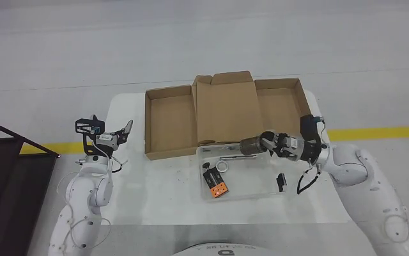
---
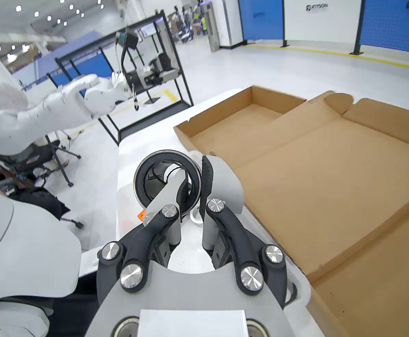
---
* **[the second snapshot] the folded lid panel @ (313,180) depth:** 28.1cm
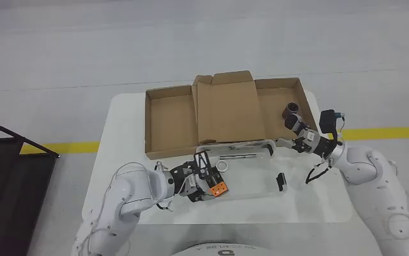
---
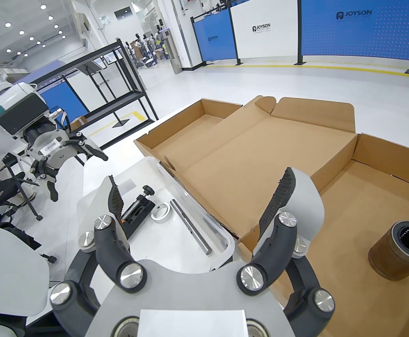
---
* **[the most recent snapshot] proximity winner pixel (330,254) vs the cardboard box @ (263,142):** pixel (330,254)
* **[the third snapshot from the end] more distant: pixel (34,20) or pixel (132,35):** pixel (34,20)
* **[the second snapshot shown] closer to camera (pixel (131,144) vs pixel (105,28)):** pixel (131,144)
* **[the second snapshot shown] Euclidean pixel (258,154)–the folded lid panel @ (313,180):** 12.0cm
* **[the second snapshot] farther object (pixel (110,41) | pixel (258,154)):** pixel (110,41)
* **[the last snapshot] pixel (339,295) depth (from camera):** 20.7cm
